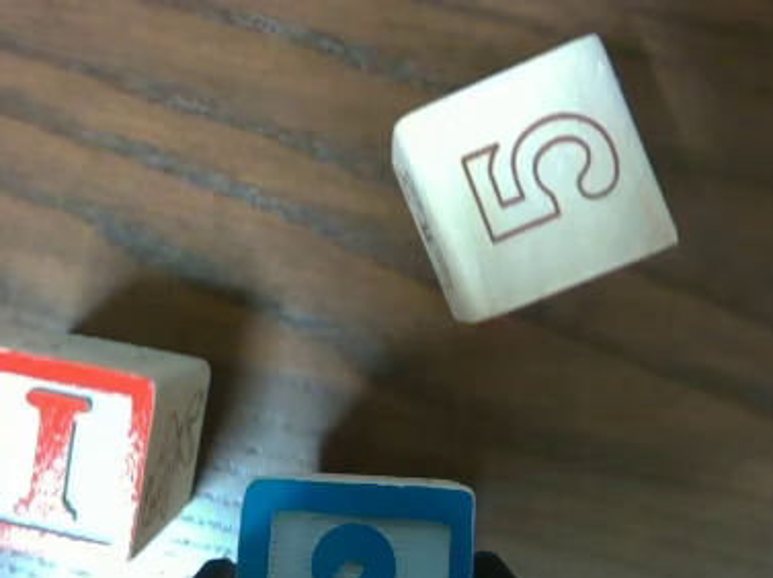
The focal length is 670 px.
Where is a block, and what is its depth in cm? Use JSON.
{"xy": [530, 185], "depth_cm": 8.9}
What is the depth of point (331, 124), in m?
0.12
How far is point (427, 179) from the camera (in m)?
0.09
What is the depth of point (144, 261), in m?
0.12
